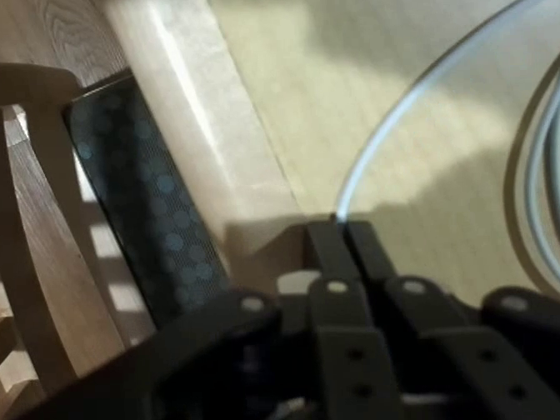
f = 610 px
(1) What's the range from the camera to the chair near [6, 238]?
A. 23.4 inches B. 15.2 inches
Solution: B. 15.2 inches
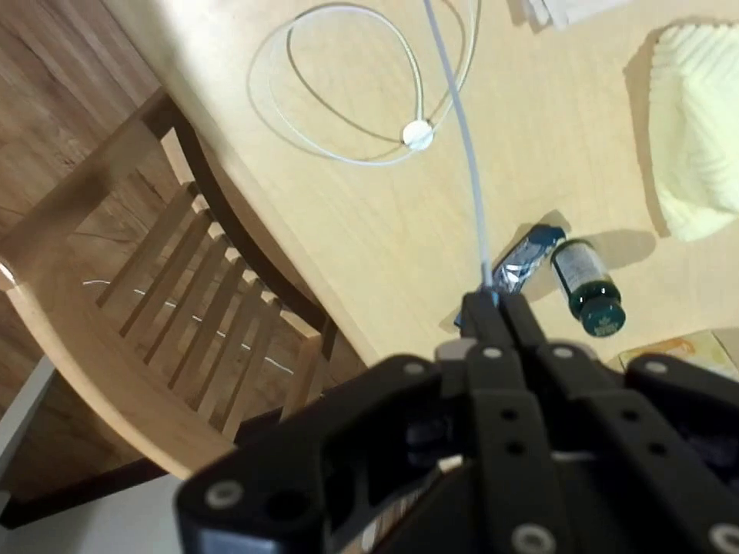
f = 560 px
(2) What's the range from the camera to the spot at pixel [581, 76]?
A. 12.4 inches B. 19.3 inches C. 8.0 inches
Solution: B. 19.3 inches
